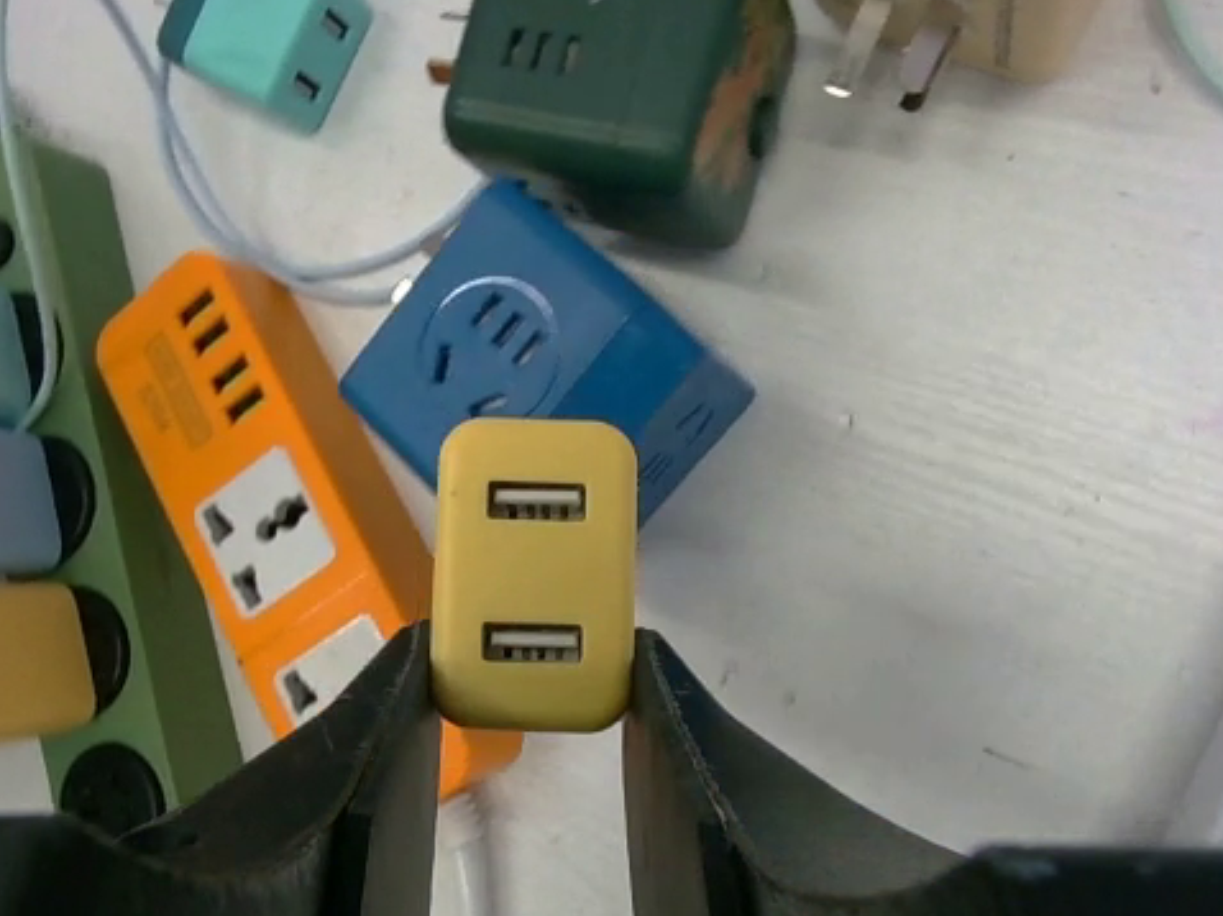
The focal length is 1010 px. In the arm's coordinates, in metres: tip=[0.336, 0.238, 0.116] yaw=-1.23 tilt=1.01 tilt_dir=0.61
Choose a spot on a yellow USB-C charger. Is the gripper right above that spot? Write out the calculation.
Yellow USB-C charger: pixel (536, 492)
Spot straight below the gripper: (708, 635)
Offset right in the image: about 0.008 m (measured parallel to the ground, though from here the point appears left of the landing spot)
Offset up in the image: about 0.023 m
Image right, in the arm's axes = (cos(yaw), sin(yaw)) = (cos(-1.23), sin(-1.23)) = (0.334, -0.942)
Image up, in the arm's axes = (-sin(yaw), cos(yaw)) = (0.942, 0.334)
Move = offset right * image right + offset up * image up = 0.008 * (0.334, -0.942) + 0.023 * (0.942, 0.334) = (0.024, 0.000) m
Goal = tip + move = (0.336, 0.238) + (0.024, 0.000) = (0.360, 0.238) m
Distance to move = sqrt(0.024^2 + 0.000^2) = 0.024 m
Lined up (within 0.02 m)? 0.024 >= 0.02, so no
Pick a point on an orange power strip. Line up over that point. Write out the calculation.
Orange power strip: pixel (292, 523)
Spot straight below the gripper: (708, 635)
Offset right in the image: about -0.099 m
Offset up in the image: about 0.029 m
Image right, in the arm's axes = (cos(yaw), sin(yaw)) = (cos(-1.23), sin(-1.23)) = (0.334, -0.942)
Image up, in the arm's axes = (-sin(yaw), cos(yaw)) = (0.942, 0.334)
Move = offset right * image right + offset up * image up = -0.099 * (0.334, -0.942) + 0.029 * (0.942, 0.334) = (-0.006, 0.103) m
Goal = tip + move = (0.336, 0.238) + (-0.006, 0.103) = (0.330, 0.341) m
Distance to move = sqrt((-0.006)^2 + 0.103^2) = 0.103 m
Lined up before moving (within 0.02 m)? 0.103 >= 0.02, so no
